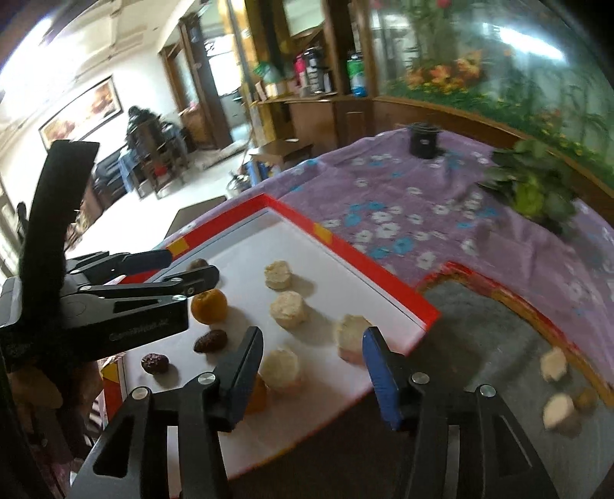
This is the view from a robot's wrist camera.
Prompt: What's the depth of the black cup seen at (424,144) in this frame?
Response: Roughly 35.4 cm.

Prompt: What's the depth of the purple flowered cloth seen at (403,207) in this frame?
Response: Roughly 27.8 cm.

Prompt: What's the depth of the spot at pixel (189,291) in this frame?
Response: Roughly 14.2 cm.

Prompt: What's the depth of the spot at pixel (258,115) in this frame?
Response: Roughly 168.4 cm.

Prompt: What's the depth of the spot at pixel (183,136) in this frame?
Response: Roughly 323.4 cm.

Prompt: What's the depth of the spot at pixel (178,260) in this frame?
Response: Roughly 26.9 cm.

